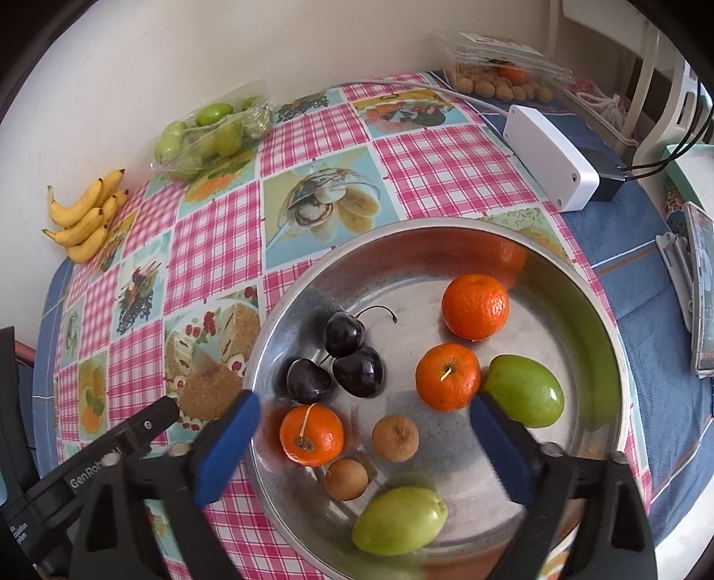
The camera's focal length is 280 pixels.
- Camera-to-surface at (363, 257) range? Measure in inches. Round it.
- 7 in.
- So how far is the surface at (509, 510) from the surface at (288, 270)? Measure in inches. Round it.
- 9 in.
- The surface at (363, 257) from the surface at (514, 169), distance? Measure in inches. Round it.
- 7 in.
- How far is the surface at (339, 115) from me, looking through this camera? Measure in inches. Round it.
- 11 in.
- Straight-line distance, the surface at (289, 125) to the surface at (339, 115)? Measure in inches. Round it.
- 3 in.
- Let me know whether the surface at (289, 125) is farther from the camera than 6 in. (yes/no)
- Yes.
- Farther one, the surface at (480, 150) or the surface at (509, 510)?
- The surface at (480, 150).
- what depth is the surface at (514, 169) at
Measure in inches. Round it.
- 8 in.
